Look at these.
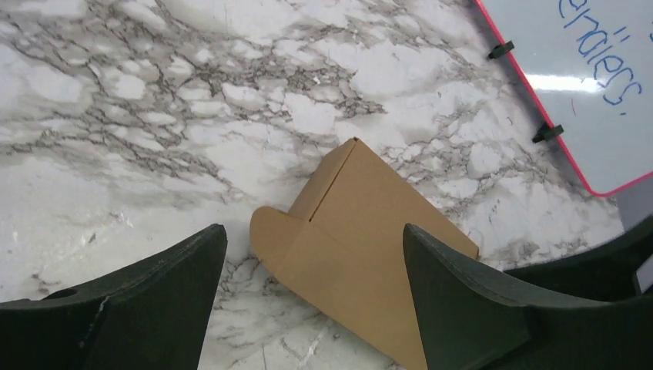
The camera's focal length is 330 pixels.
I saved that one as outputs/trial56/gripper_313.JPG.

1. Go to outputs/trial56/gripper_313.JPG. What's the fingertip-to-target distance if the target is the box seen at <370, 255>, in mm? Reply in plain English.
Straight-line range from the fingertips to the box seen at <370, 255>: 131 mm.
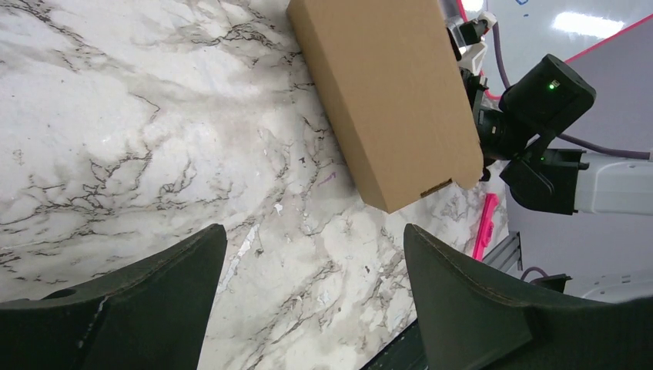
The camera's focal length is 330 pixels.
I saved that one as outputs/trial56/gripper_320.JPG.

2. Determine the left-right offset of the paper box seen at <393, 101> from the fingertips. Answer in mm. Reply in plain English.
Seen from the wrist camera, the paper box seen at <393, 101> is offset from the fingertips by 55 mm to the right.
